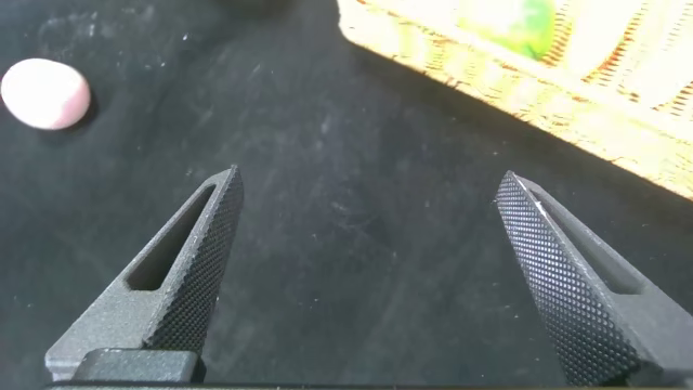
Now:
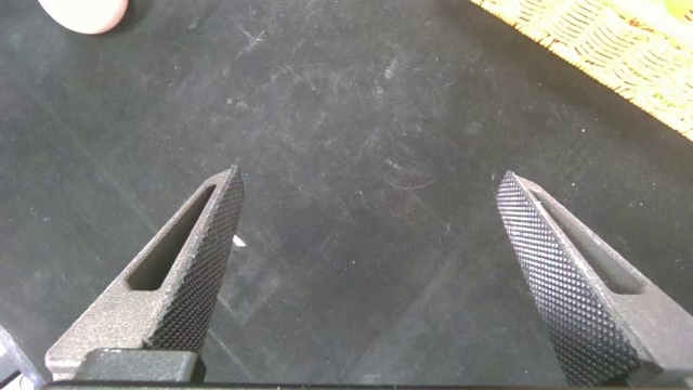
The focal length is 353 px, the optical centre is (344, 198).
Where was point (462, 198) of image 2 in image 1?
[403, 228]
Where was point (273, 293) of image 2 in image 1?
[248, 340]
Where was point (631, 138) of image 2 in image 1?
[536, 154]
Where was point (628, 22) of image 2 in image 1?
[502, 66]
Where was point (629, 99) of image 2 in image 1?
[528, 121]
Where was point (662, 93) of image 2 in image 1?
[548, 115]
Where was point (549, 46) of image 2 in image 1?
[455, 86]
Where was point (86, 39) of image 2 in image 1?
[54, 134]
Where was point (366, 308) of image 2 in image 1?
[333, 341]
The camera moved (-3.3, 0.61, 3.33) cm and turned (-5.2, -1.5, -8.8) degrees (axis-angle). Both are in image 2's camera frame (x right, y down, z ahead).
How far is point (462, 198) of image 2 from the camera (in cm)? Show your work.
Match in image 1: (403, 228)
Lens distortion: small
With the camera's turn undone = (403, 228) rotated by (5.2, 1.5, 8.8) degrees = (409, 205)
Parallax in x = 409 - 462 = -53 px
Pixels from centre = 409 - 344 = 65 px
Depth = (focal length * move right - pixels from centre * move ahead) / parallax = (353 * (-3.3) - 65 * 3.33) / (-53) = (-1164.9 - 216.45) / (-53) = -1381.35 / (-53) = 26.1 cm
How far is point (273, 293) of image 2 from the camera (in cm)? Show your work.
Match in image 1: (248, 340)
Lens distortion: small
With the camera's turn undone = (248, 340) rotated by (5.2, 1.5, 8.8) degrees = (243, 288)
Parallax in x = 243 - 273 = -30 px
Pixels from centre = 243 - 344 = -101 px
Depth = (focal length * move right - pixels from centre * move ahead) / parallax = (353 * (-3.3) - (-101) * 3.33) / (-30) = (-1164.9 - (-336.33)) / (-30) = -828.57 / (-30) = 27.6 cm
